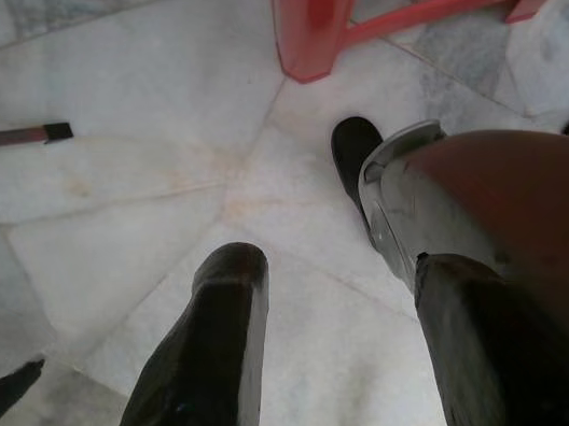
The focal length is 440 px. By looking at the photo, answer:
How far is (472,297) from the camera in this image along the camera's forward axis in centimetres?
7.1

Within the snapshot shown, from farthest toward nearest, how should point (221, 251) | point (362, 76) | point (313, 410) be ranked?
point (313, 410) → point (362, 76) → point (221, 251)

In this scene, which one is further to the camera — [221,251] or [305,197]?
[305,197]

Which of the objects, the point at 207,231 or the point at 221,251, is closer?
the point at 221,251

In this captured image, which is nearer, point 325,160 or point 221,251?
point 221,251

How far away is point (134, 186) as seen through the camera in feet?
2.057

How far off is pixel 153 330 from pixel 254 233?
0.214 meters

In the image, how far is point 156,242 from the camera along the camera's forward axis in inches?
25.02

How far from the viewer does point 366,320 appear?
2.054 ft

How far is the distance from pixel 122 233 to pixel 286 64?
334 millimetres

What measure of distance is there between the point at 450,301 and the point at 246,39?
0.572 m

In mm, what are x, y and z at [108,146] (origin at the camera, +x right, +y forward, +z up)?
(-248, 622, 93)

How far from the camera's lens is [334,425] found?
2.140 feet

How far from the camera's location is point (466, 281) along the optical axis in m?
0.075

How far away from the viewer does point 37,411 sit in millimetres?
690

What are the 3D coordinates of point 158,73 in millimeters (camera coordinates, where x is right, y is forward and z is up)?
(-171, 602, 190)

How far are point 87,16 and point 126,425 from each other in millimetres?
660

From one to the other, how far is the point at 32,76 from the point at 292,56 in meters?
0.377

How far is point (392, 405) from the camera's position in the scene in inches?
25.23

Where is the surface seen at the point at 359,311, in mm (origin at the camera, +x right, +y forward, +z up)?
(108, 625, -143)

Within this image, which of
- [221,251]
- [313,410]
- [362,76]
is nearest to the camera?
[221,251]

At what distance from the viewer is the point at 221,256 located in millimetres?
91

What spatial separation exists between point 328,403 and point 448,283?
634 millimetres
